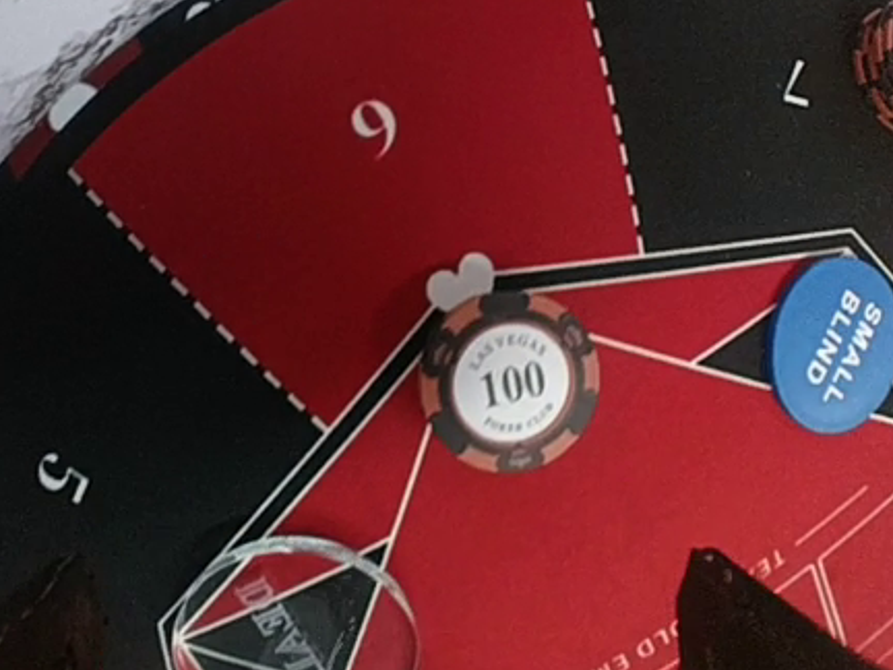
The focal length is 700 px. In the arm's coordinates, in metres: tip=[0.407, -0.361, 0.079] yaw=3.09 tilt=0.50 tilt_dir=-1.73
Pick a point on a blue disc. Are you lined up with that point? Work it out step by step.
Blue disc: at (838, 338)
Going straight down, the gripper lands at: (372, 484)
Gap right in the picture ≈ 0.127 m
Gap up in the picture ≈ 0.028 m
Picture right, in the arm's axes = (cos(yaw), sin(yaw)) = (cos(3.09), sin(3.09)) = (-0.999, 0.052)
Picture up, in the arm's axes = (-sin(yaw), cos(yaw)) = (-0.052, -0.999)
Move = gap right × picture right + gap up × picture up = 0.127 × (-0.999, 0.052) + 0.028 × (-0.052, -0.999) = (-0.128, -0.021) m
New position = tip + move = (0.407, -0.361) + (-0.128, -0.021) = (0.279, -0.382) m
Length of the move = √((-0.128)² + (-0.021)²) = 0.130 m
Lined up (within 0.02 m)? 0.130 ≥ 0.02, so no
